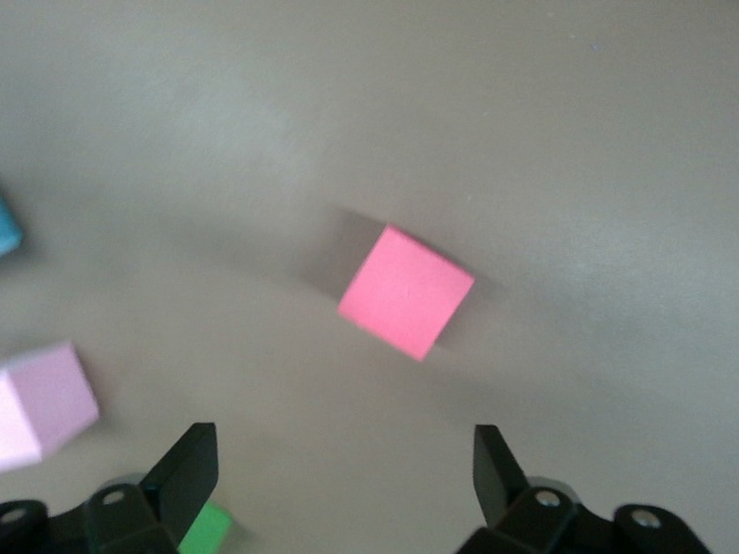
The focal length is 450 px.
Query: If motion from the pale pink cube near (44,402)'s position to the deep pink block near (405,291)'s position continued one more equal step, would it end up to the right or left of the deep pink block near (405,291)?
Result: right
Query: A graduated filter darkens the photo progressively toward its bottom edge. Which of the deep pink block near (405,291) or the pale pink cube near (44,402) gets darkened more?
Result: the pale pink cube
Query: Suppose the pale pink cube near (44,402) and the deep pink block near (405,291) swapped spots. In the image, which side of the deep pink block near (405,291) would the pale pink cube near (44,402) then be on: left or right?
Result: right
